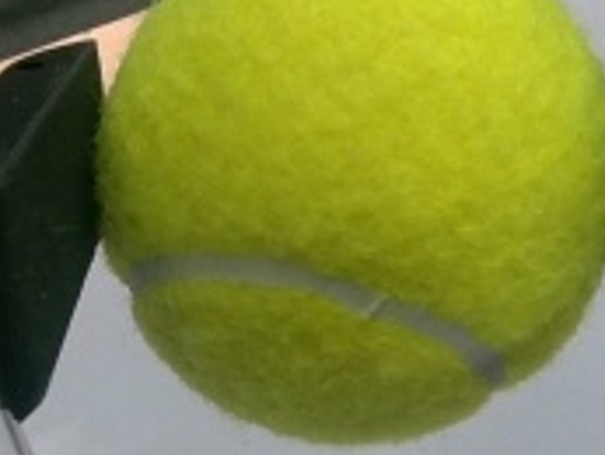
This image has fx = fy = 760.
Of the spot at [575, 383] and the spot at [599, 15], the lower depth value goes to the spot at [575, 383].
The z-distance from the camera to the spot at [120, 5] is one hundred forty centimetres.
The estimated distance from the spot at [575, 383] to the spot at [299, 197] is twenty-four centimetres.
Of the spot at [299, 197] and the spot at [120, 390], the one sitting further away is the spot at [120, 390].
